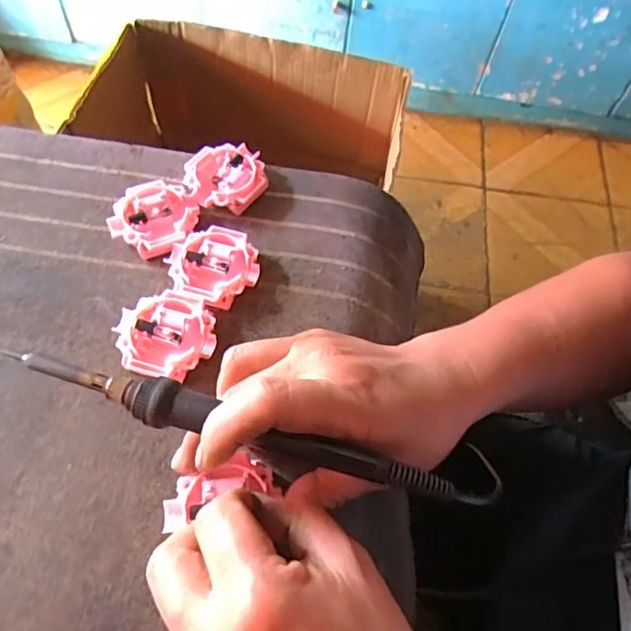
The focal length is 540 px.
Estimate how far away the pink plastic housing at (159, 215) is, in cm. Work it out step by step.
Edges: (126, 243), (183, 186)
Actual size ~ 5.2 cm
Size in the image = sqrt((183 - 126)**2 + (243 - 186)**2) = 81 px
Depth = focal length * actual size / size in the image = 540 * 5.2 / 81 = 34.7 cm
